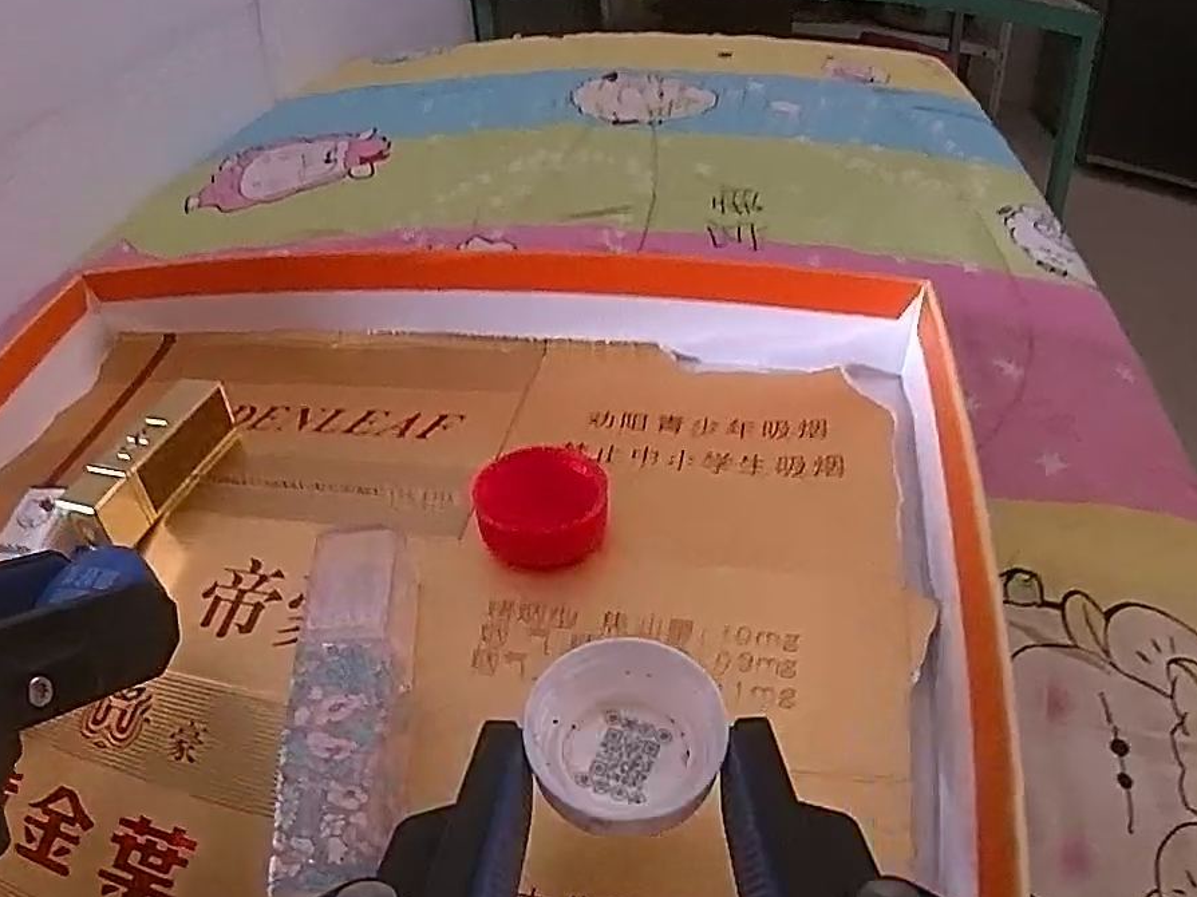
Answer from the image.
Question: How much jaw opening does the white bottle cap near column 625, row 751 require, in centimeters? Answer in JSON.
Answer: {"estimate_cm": 3.0}

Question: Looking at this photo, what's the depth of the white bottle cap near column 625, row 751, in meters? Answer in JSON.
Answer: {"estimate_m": 0.119}

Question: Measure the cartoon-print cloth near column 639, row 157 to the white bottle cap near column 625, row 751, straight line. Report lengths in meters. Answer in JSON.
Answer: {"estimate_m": 0.322}

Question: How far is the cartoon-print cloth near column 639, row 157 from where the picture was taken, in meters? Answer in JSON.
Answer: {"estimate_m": 0.363}

